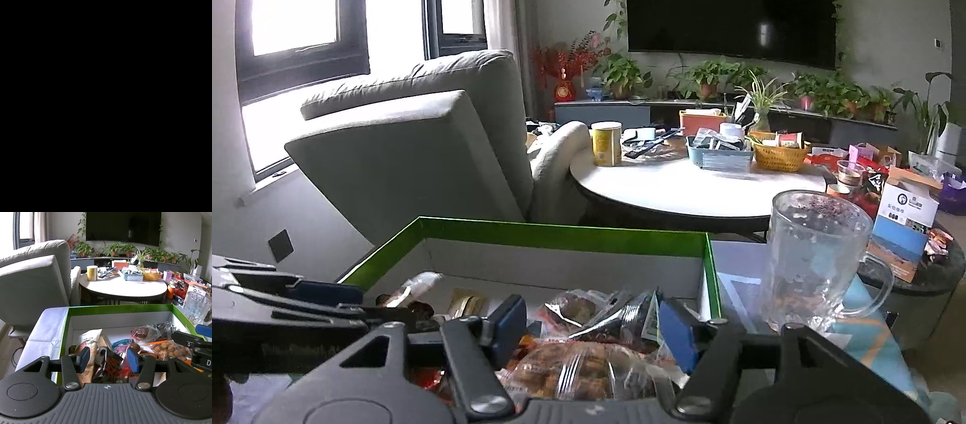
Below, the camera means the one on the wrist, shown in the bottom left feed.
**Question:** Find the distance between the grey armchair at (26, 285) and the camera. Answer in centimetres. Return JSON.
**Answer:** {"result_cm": 45.2}

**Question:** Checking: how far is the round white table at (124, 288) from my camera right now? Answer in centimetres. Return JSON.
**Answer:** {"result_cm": 83.6}

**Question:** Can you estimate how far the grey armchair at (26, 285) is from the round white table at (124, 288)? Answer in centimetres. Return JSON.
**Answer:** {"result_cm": 62.2}

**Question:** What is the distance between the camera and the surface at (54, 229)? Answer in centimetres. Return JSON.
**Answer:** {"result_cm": 185.4}

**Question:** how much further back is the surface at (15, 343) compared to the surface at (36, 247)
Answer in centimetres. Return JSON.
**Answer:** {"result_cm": 46.7}

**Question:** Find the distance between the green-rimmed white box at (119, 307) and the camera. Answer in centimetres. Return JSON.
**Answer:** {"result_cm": 29.3}

